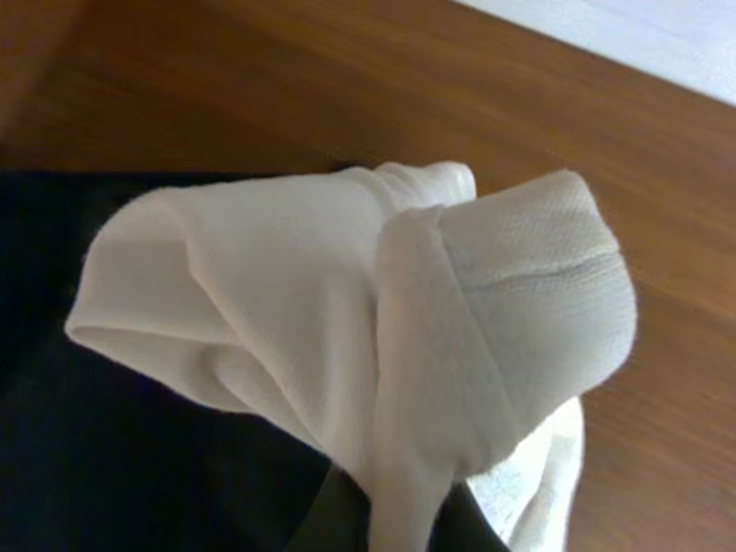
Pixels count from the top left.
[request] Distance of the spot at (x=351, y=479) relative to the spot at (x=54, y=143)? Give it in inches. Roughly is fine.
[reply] It's about 15 in.
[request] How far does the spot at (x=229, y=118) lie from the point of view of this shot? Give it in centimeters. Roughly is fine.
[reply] The camera is 35 cm from the spot at (x=229, y=118).
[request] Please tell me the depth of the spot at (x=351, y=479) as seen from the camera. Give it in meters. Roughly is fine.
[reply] The camera is 0.07 m from the spot at (x=351, y=479).
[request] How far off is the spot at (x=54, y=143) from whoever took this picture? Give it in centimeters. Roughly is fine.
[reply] That's 35 cm.
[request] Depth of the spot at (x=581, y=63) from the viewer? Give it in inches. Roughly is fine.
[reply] About 14 in from the camera.
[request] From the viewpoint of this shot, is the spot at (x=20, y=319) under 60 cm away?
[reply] yes
